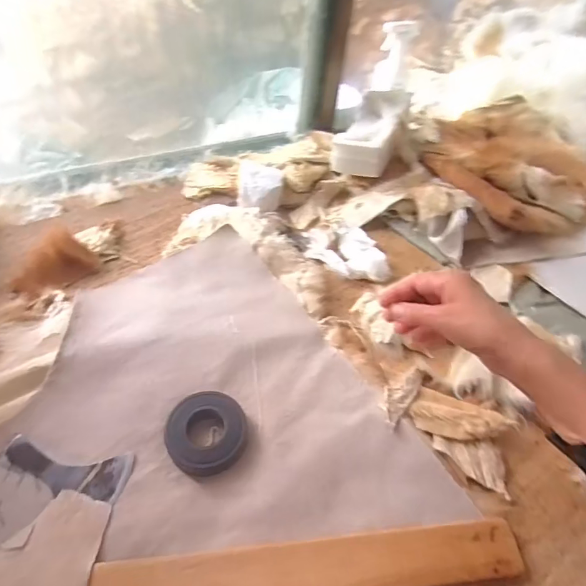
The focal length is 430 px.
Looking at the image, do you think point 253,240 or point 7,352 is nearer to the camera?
point 7,352

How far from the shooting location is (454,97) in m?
0.903

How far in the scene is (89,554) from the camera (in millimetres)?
389

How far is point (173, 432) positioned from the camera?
0.460 meters

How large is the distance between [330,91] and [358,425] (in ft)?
2.008

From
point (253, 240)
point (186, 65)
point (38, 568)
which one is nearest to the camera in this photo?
point (38, 568)

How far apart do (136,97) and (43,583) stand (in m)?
1.843

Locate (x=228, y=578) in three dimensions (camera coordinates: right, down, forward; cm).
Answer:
(-5.8, 26.0, 39.1)

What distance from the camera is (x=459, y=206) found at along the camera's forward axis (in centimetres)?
66.9

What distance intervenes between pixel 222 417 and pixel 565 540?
0.385m

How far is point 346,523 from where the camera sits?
42.3cm

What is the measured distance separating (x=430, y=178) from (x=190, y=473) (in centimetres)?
60.9

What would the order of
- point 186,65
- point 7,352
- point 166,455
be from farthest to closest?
point 186,65 > point 7,352 > point 166,455

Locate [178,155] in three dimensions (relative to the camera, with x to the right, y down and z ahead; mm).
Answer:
(-204, -246, 766)

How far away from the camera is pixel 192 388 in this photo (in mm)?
513

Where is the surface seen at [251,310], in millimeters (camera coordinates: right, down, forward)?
(-57, 24, 586)

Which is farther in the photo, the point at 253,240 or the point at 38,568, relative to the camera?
the point at 253,240

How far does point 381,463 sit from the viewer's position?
46.3 centimetres

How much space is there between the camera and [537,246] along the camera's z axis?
0.700 m

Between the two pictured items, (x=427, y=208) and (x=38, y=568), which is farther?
(x=427, y=208)

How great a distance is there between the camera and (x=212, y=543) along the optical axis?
0.414 m

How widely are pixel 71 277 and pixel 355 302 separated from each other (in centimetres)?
40.3

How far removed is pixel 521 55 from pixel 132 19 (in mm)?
1474
